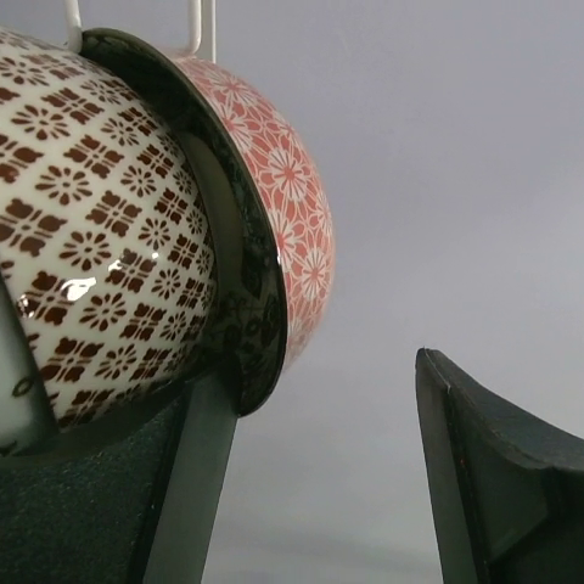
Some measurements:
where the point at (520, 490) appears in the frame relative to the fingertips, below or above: below
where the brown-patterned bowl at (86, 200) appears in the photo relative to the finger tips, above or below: above
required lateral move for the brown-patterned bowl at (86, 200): left
